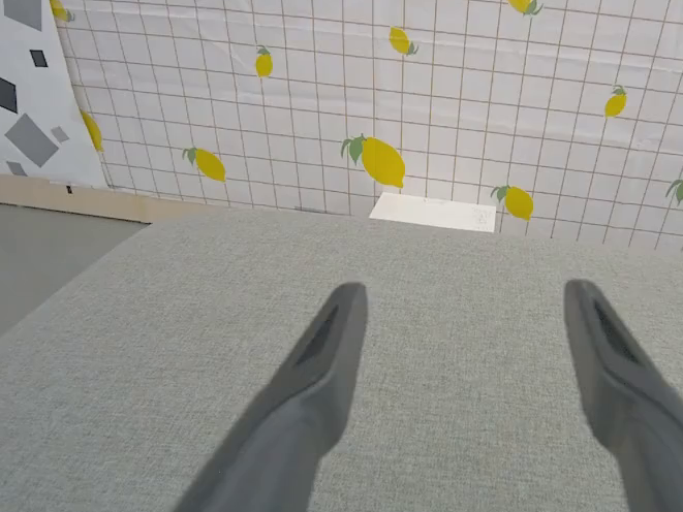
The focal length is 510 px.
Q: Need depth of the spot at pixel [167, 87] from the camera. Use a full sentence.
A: From the viewpoint of this photo, the spot at pixel [167, 87] is 1.003 m away.
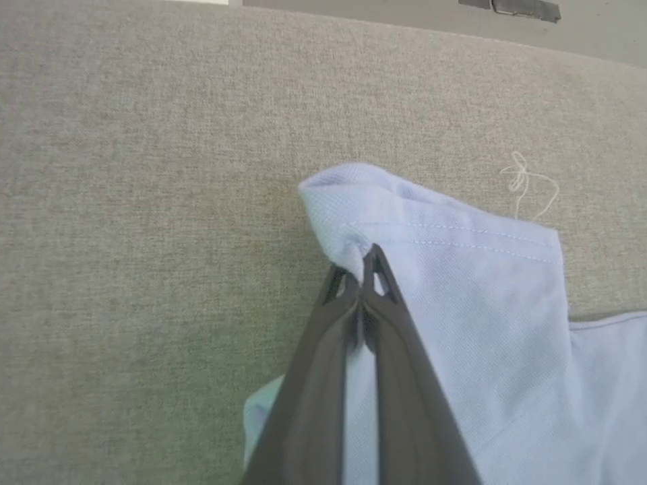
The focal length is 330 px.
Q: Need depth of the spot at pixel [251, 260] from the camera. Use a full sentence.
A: From the viewpoint of this photo, the spot at pixel [251, 260] is 0.133 m away.
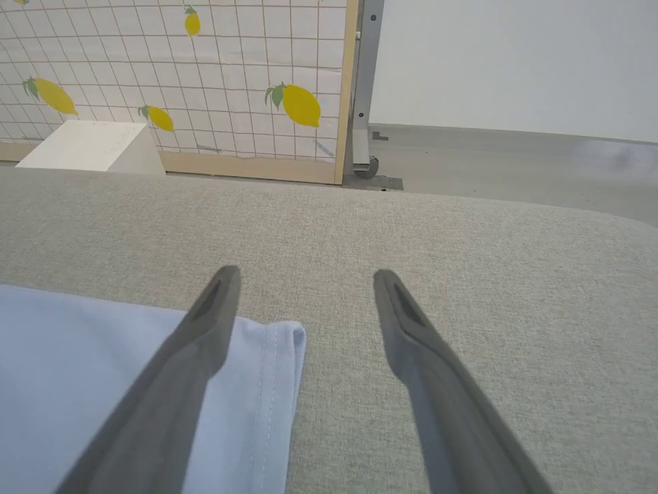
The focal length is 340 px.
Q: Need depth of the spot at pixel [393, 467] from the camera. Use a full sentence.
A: From the viewpoint of this photo, the spot at pixel [393, 467] is 0.153 m away.
